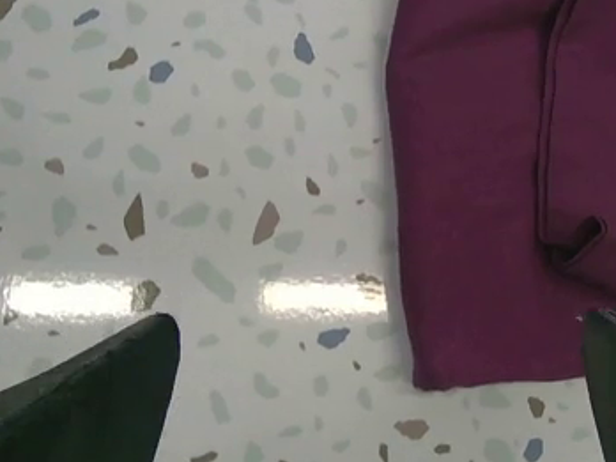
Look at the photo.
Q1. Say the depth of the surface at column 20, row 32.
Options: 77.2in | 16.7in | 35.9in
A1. 16.7in

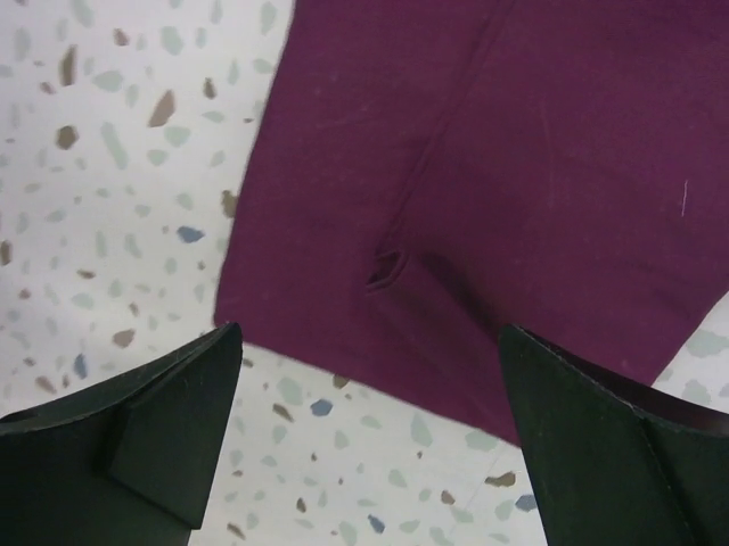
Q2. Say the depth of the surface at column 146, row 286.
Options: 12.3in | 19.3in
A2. 12.3in

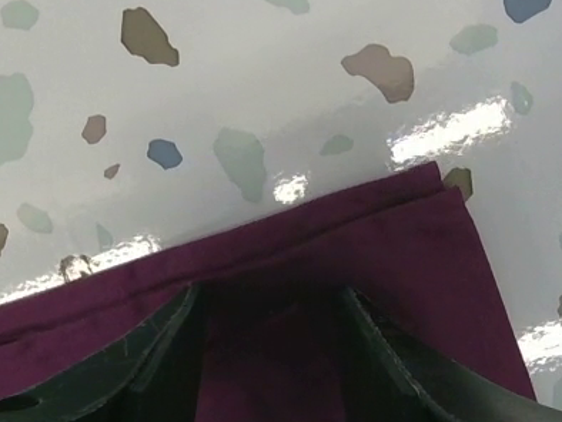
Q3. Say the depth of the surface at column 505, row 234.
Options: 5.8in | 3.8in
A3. 5.8in

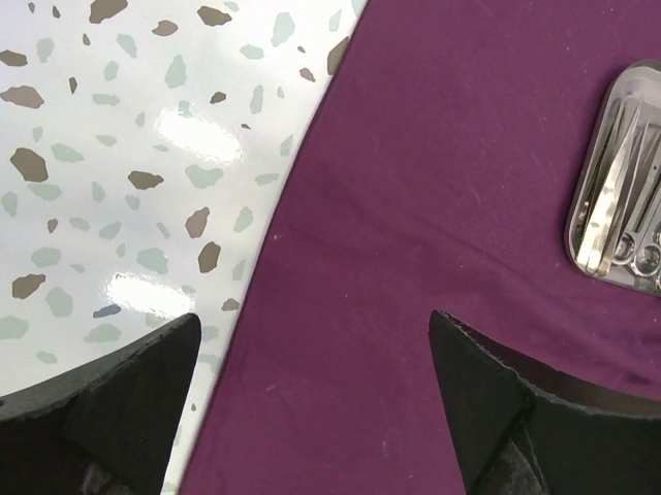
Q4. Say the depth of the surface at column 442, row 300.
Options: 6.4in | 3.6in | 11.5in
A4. 11.5in

